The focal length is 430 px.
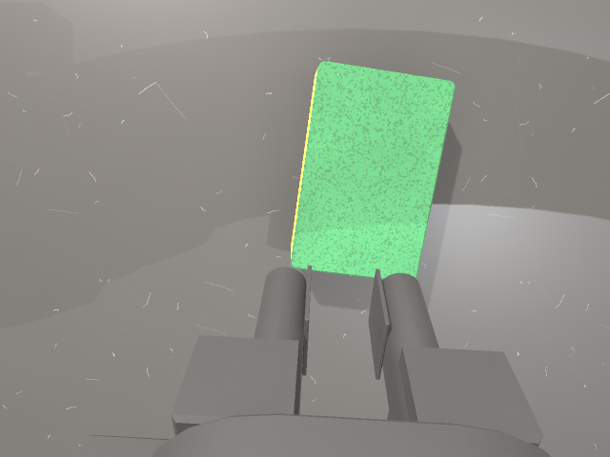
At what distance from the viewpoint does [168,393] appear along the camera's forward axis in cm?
28.8

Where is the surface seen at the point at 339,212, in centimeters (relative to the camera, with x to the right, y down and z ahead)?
(1.9, -0.9, 23.2)

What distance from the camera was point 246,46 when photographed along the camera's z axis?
0.244m

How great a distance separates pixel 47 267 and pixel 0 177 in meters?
0.059

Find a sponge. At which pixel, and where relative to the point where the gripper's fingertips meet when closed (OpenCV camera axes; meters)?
[369,170], offset (0.023, -0.051, 0.096)

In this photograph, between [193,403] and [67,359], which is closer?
[193,403]

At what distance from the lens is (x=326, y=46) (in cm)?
24.6

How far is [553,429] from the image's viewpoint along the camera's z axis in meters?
0.305

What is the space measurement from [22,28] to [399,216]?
23.3 cm

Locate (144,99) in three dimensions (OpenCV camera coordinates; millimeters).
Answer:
(-93, -75, 248)

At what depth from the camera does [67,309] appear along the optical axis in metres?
0.273

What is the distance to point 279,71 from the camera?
24.8 centimetres

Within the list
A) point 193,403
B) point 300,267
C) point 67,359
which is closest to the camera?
point 193,403

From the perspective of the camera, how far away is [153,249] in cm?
26.7

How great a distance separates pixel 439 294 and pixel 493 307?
38 millimetres

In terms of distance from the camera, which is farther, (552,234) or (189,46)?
(552,234)

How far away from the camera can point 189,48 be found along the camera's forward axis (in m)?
0.243

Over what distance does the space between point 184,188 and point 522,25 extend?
21.9cm
